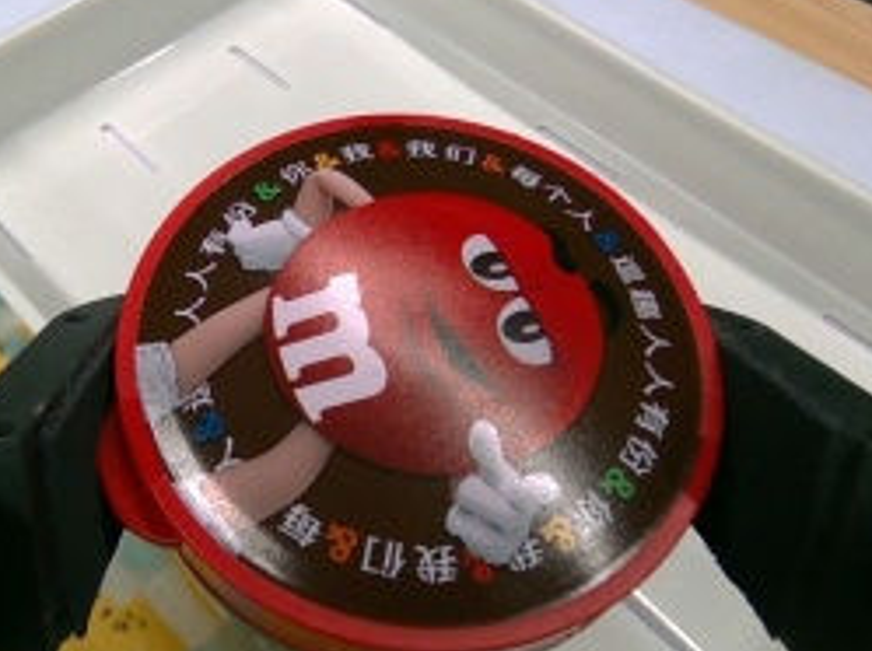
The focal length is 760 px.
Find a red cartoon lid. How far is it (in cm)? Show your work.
Location: (418, 376)
Edge pixels: (180, 204), (645, 576)
Apparent span = √((645 - 180)² + (576 - 204)²) = 595 px
Real span ≈ 6.8 cm
Depth = focal length × real span / apparent span = 760 × 6.8 / 595 = 8.7 cm
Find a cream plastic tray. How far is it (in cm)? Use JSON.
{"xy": [309, 15], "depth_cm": 31.7}
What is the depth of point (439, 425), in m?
0.08
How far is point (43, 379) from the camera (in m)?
0.08
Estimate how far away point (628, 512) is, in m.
0.08
